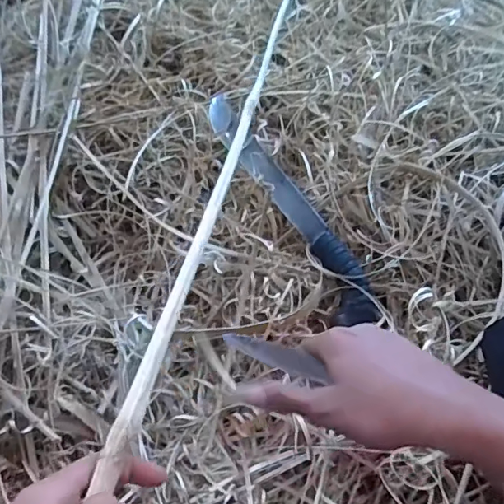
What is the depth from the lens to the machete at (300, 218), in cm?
65.5
